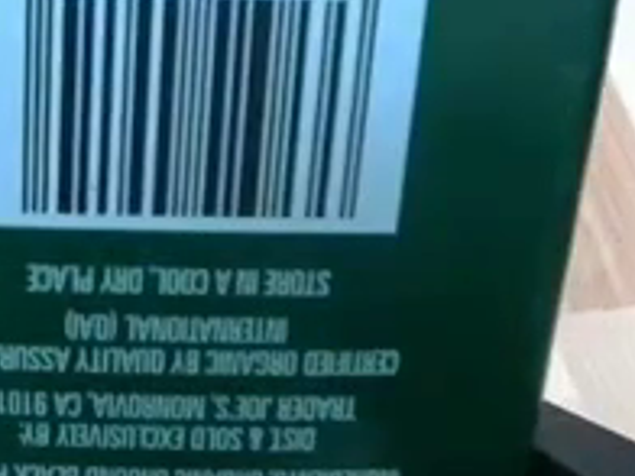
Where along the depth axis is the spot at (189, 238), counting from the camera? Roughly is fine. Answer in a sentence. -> Measured from the camera, the spot at (189, 238) is 7 centimetres away.
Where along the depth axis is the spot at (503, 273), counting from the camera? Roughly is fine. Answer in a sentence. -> Measured from the camera, the spot at (503, 273) is 8 centimetres away.
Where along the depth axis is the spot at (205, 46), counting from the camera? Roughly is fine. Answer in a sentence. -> Measured from the camera, the spot at (205, 46) is 7 centimetres away.
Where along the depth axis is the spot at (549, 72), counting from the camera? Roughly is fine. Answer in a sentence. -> Measured from the camera, the spot at (549, 72) is 7 centimetres away.
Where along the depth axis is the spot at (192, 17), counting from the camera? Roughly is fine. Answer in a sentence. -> Measured from the camera, the spot at (192, 17) is 6 centimetres away.
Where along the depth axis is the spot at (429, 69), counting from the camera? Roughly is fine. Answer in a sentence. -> Measured from the camera, the spot at (429, 69) is 7 centimetres away.
